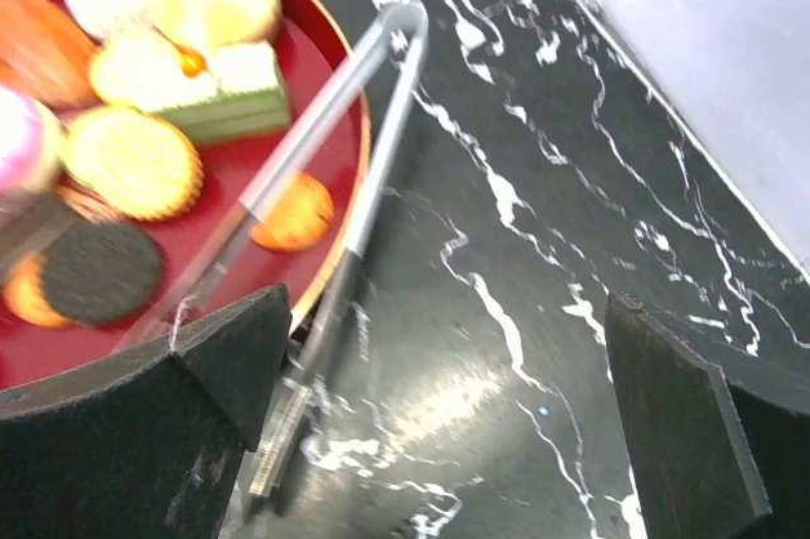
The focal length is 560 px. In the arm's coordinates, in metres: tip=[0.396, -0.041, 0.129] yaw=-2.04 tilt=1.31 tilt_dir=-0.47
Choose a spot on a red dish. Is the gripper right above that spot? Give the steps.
Red dish: pixel (35, 352)
Where the gripper would land: (449, 381)
Error right in the image ≈ -0.187 m
Error up in the image ≈ 0.012 m
Image right, in the arm's axes = (cos(yaw), sin(yaw)) = (cos(-2.04), sin(-2.04)) = (-0.452, -0.892)
Image up, in the arm's axes = (-sin(yaw), cos(yaw)) = (0.892, -0.452)
Move = error right × image right + error up × image up = -0.187 × (-0.452, -0.892) + 0.012 × (0.892, -0.452) = (0.095, 0.161) m
New position = tip + move = (0.396, -0.041) + (0.095, 0.161) = (0.491, 0.120) m
Length of the move = √(0.095² + 0.161²) = 0.187 m
Lined up (within 0.02 m)? 0.187 ≥ 0.02, so no
